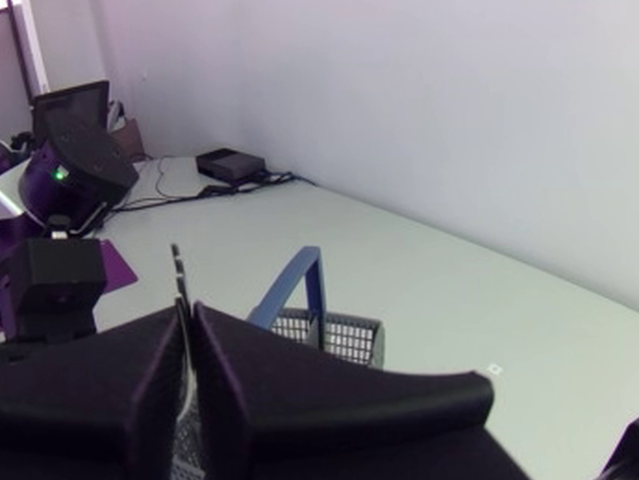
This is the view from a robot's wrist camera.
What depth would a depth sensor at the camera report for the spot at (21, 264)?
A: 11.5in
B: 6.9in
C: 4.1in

B

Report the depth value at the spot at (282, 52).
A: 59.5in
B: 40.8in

B

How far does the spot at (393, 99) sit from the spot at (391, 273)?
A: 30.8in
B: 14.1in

B

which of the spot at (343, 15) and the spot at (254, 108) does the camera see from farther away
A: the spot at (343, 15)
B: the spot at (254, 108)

B

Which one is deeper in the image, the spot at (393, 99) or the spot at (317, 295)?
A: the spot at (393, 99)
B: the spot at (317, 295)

A

